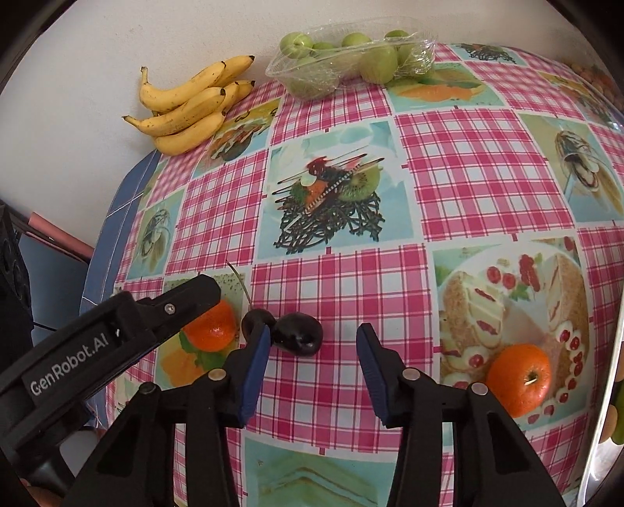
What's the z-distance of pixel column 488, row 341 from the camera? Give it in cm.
Maybe 9.9 cm.
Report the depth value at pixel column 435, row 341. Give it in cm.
Approximately 11.2 cm.
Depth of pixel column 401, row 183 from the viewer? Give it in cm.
14.9 cm.
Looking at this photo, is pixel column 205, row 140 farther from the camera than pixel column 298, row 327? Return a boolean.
true
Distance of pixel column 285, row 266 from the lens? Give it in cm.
Pixel column 285, row 266 sits about 16.5 cm away.
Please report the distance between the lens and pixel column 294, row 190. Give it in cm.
Close to 18.5 cm.
